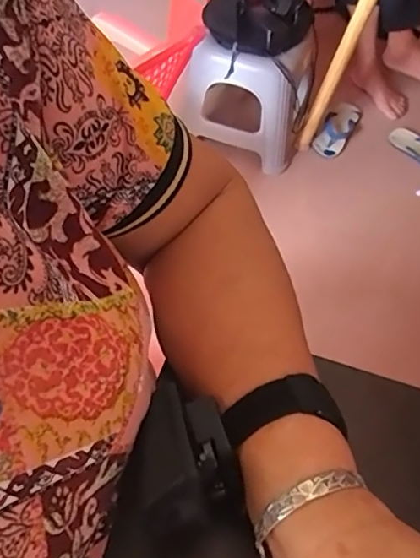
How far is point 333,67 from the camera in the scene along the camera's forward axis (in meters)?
1.405

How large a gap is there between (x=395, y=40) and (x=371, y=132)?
0.292 metres

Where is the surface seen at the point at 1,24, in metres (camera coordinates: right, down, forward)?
(-0.079, -0.096, 0.209)

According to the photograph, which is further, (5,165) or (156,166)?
(156,166)

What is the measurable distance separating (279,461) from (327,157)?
140.4cm

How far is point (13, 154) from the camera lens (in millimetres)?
218

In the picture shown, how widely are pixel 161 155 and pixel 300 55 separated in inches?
43.86

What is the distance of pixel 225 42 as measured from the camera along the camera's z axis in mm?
1271

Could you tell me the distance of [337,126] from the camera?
160.9 cm

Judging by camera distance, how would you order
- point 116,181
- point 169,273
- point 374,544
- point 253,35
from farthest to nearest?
point 253,35
point 169,273
point 116,181
point 374,544

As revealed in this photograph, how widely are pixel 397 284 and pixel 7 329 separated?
126.1 centimetres

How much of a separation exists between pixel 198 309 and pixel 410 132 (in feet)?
4.926

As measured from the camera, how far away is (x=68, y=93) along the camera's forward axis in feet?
0.801

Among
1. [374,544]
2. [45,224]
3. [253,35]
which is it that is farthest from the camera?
[253,35]

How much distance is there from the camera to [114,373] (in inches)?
9.90

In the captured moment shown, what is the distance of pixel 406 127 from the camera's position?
169.0 centimetres

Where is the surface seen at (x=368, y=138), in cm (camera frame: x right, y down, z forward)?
(47.3, -41.7, 162.8)

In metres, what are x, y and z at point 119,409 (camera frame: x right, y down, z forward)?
(-0.040, 0.058, 0.252)

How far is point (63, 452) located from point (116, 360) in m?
0.044

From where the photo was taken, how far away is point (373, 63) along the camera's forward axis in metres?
1.699

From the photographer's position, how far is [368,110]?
167.4 centimetres

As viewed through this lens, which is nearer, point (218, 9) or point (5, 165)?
point (5, 165)
